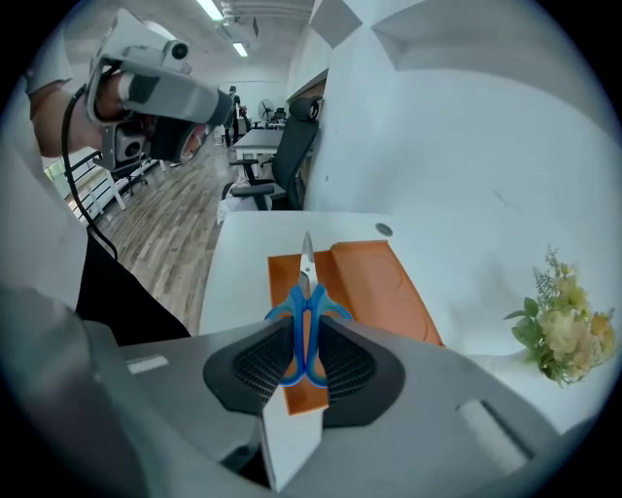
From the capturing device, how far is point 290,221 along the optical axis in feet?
1.431

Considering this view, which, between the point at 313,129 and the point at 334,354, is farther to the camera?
the point at 313,129

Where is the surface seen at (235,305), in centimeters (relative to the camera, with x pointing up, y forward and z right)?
(-11.5, 25.2, -14.2)

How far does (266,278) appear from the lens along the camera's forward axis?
0.302m

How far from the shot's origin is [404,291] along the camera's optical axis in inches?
9.70

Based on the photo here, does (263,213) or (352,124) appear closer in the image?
(263,213)

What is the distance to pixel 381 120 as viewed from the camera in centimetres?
51.7

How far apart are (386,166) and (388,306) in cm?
58.8

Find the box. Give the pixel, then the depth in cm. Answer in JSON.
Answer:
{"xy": [389, 293], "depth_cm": 24.2}

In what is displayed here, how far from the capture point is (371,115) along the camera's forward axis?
50.4 centimetres

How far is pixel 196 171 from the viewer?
86.73 inches

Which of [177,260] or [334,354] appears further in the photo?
[177,260]

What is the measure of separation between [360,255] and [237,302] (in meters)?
0.262

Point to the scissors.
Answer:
(304, 314)

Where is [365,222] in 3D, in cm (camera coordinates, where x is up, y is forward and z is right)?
(8.4, 49.8, 19.8)

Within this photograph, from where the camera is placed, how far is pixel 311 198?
0.999 metres

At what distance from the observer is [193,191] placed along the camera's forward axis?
5.871 ft

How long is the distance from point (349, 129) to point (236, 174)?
93.80 inches

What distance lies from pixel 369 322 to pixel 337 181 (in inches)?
28.38
